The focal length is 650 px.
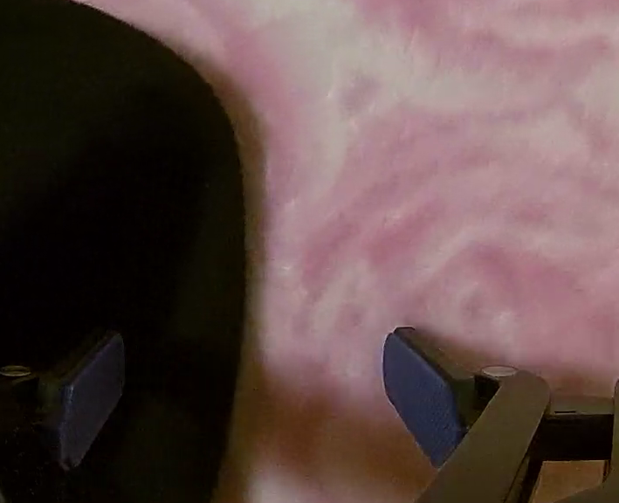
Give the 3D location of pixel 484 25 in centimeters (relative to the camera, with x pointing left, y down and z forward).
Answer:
(-4.6, -5.6, 15.3)

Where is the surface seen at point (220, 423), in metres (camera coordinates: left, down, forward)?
(0.024, 0.047, 0.171)

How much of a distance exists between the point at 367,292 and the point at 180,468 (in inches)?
2.67

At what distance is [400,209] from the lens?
0.16 m

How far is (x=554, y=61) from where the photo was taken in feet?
0.48

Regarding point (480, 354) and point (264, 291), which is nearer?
point (480, 354)

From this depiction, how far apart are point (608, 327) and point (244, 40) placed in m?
0.13

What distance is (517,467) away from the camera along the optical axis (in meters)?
0.07

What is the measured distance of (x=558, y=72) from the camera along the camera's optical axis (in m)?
0.14

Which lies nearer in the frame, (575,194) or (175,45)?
(575,194)

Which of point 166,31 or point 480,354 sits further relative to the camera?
point 166,31

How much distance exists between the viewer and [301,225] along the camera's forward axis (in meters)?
0.17

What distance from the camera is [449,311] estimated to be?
152 mm

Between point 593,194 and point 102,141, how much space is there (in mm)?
128

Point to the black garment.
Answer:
(3, 174)

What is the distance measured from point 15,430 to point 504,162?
0.12 meters

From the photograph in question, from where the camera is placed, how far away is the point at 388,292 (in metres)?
0.16

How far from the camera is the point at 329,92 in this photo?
0.17 metres
